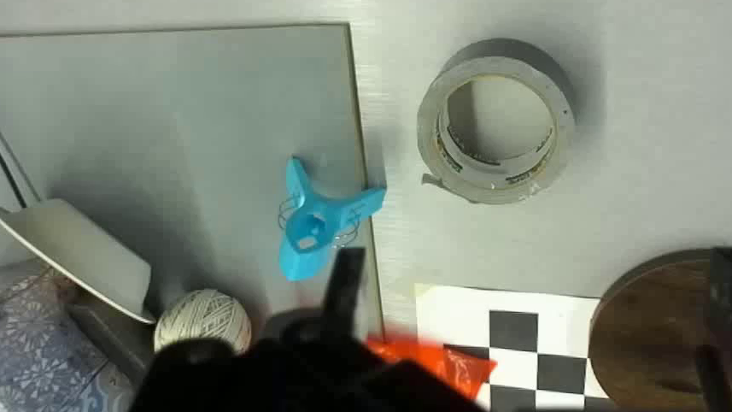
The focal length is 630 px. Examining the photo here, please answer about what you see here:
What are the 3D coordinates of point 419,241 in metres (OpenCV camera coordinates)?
(0.044, 0.029, 0.512)

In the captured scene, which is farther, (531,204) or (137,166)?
(137,166)

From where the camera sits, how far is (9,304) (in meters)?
0.575

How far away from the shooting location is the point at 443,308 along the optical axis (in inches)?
21.02

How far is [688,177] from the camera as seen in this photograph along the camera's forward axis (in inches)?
16.63

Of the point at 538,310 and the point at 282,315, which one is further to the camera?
the point at 282,315

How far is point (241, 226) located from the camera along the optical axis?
0.555 m

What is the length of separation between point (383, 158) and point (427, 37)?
0.335 feet

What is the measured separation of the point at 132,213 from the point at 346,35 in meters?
0.271

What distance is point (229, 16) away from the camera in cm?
47.2

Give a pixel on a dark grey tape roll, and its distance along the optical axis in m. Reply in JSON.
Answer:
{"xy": [498, 127], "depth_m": 0.449}

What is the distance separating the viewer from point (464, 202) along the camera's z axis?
48.4cm

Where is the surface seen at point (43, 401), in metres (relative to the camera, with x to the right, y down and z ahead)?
(-0.284, 0.172, 0.581)

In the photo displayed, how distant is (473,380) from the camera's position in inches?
21.65

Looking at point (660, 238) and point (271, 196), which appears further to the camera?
point (271, 196)

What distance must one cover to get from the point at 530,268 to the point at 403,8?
22.3 centimetres

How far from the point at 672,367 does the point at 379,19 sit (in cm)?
34.5

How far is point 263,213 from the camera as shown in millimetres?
541
